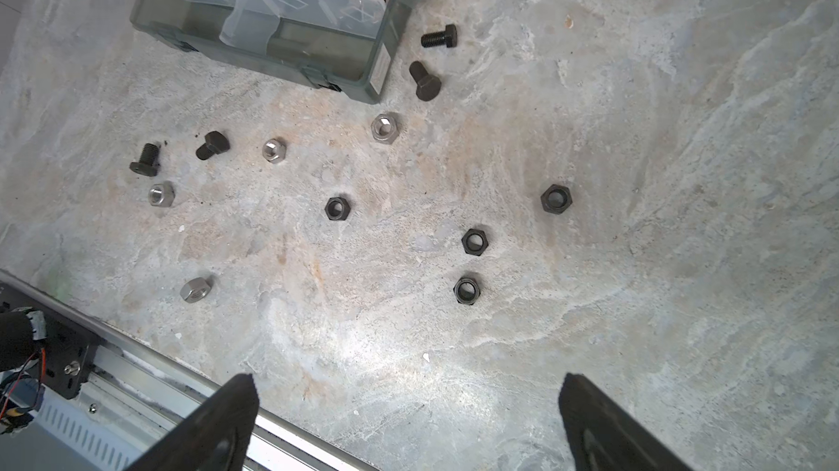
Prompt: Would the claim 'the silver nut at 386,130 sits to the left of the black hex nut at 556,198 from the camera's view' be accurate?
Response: yes

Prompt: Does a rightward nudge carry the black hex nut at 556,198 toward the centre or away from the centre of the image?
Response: away from the centre

